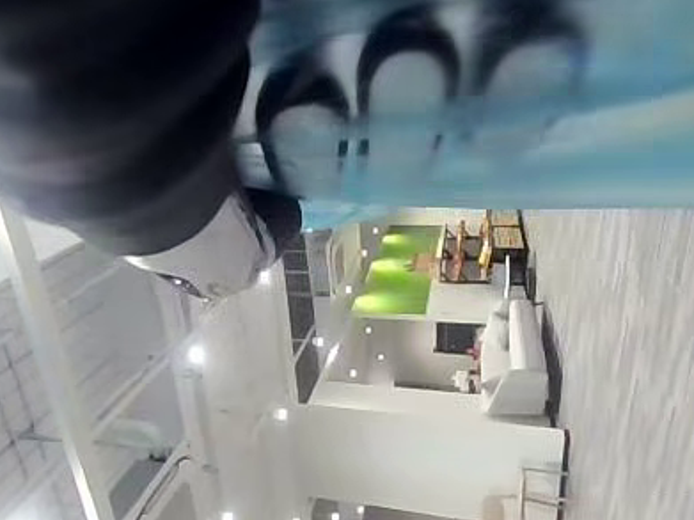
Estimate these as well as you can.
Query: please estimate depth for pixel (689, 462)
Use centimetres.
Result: 219.8 centimetres
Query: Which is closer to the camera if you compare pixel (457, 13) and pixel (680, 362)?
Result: Pixel (457, 13)
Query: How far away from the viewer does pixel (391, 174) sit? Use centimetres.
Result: 8.7 centimetres
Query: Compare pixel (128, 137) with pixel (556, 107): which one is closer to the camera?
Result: Pixel (128, 137)
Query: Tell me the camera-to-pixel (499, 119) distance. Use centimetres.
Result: 7.8 centimetres
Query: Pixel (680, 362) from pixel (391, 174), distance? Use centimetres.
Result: 264.1 centimetres
